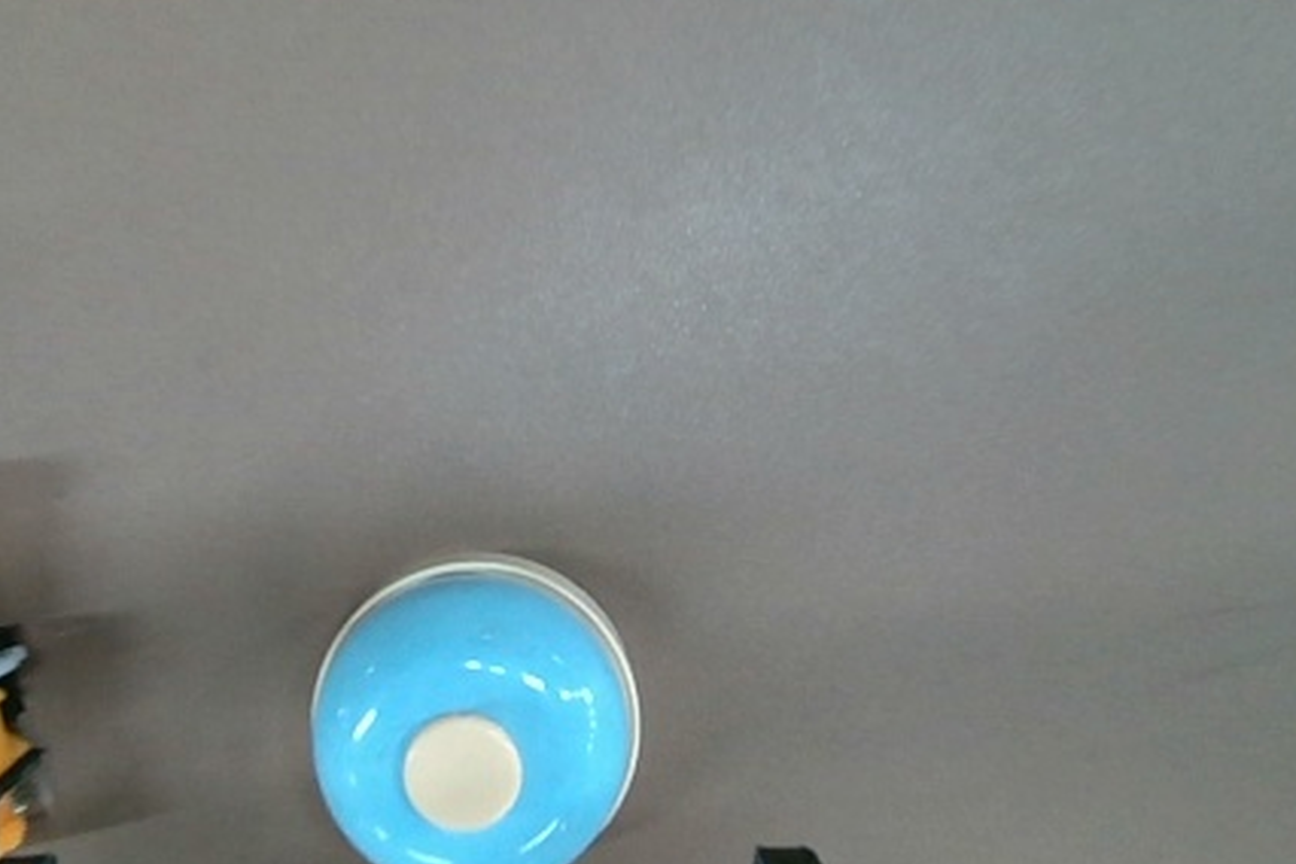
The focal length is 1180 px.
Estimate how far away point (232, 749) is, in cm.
24.2
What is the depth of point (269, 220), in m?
0.237
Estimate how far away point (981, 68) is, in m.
0.229
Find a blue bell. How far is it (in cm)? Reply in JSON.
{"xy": [479, 728], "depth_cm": 19.9}
